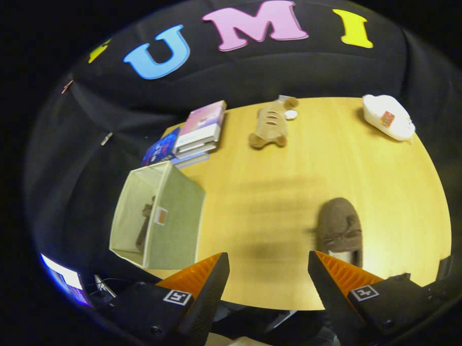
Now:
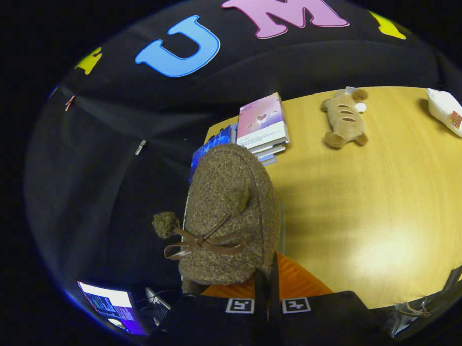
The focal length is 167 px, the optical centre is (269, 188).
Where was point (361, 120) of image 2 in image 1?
[284, 124]
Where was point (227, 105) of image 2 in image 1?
[185, 109]
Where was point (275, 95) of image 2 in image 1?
[221, 102]
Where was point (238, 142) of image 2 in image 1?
[179, 139]
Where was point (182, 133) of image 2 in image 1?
[144, 131]
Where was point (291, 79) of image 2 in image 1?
[240, 88]
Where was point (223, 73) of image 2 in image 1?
[185, 79]
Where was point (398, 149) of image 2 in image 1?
[318, 150]
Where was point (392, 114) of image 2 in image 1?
[323, 121]
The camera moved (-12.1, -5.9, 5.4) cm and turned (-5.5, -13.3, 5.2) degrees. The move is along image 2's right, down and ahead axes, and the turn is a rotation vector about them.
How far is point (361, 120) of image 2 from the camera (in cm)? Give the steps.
In image 1: (284, 124)
Lens distortion: too large to triangulate
Depth by eye: about 36.7 cm
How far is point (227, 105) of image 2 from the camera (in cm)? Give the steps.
In image 1: (185, 109)
Lens distortion: too large to triangulate
Depth by eye: about 70.6 cm
